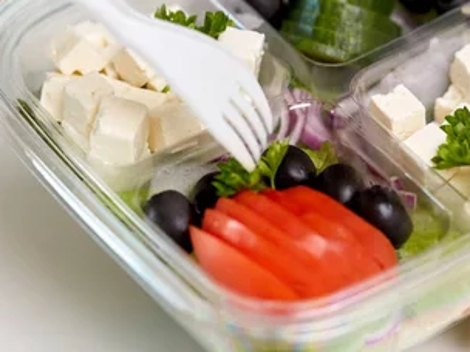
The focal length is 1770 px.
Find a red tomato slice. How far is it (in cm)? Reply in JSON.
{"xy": [265, 253], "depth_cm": 52.2}
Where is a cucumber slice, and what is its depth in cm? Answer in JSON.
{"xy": [337, 14], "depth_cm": 63.1}
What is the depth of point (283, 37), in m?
0.63
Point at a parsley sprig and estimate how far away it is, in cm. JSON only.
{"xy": [265, 169], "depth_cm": 55.3}
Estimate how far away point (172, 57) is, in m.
0.53
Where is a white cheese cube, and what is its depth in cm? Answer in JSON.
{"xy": [119, 132], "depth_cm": 55.9}
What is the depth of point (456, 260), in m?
0.53
